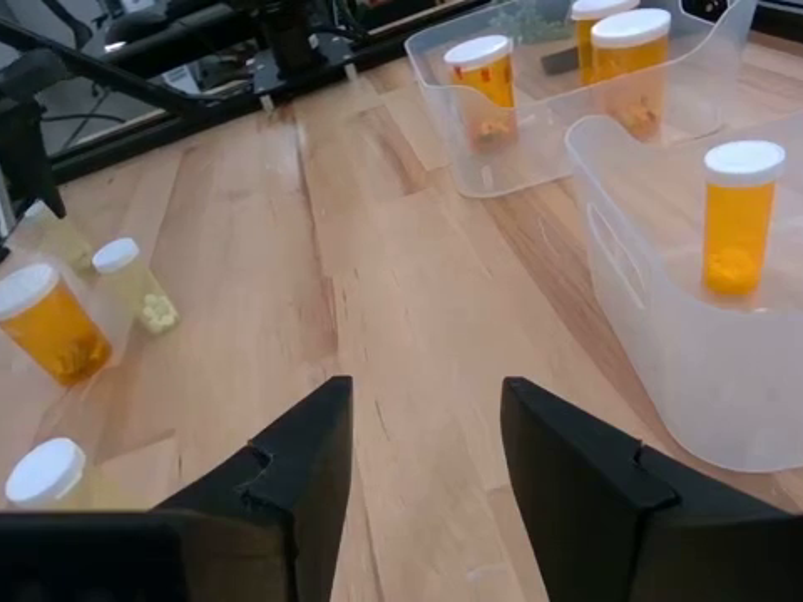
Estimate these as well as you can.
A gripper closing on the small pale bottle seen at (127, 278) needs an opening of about 1 inch.
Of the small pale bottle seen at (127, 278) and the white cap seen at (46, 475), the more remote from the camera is the small pale bottle.
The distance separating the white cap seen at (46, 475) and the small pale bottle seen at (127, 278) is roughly 6 inches.
